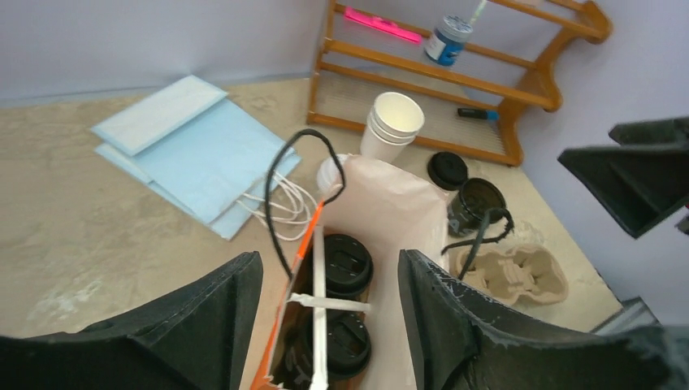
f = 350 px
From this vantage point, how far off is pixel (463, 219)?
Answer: 0.601 metres
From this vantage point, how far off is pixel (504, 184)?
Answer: 0.773 metres
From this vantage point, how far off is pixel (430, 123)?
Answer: 0.804 metres
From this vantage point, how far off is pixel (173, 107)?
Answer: 0.612 metres
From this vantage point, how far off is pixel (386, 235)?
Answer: 0.446 metres
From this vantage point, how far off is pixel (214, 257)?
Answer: 0.519 metres
